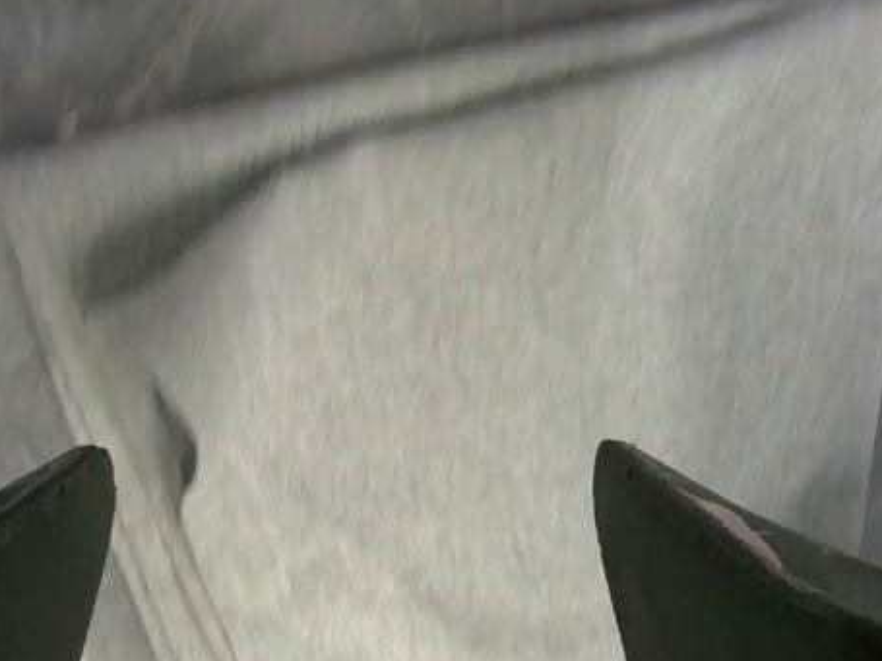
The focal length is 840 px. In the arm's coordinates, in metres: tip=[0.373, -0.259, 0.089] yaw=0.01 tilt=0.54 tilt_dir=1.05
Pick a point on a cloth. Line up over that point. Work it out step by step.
Cloth: at (458, 264)
Going straight down, the gripper lands at: (263, 314)
Offset right in the picture ~ 0.053 m
Offset up in the picture ~ 0.008 m
Picture right, in the arm's axes = (cos(yaw), sin(yaw)) = (cos(0.01), sin(0.01)) = (1.000, 0.010)
Picture up, in the arm's axes = (-sin(yaw), cos(yaw)) = (-0.010, 1.000)
Move = offset right * picture right + offset up * picture up = 0.053 * (1.000, 0.010) + 0.008 * (-0.010, 1.000) = (0.053, 0.009) m
Goal = tip + move = (0.373, -0.259) + (0.053, 0.009) = (0.426, -0.250) m
Length of the move = sqrt(0.053**2 + 0.009**2) = 0.054 m
Lined up before moving (within 0.02 m)? 0.054 >= 0.02, so no
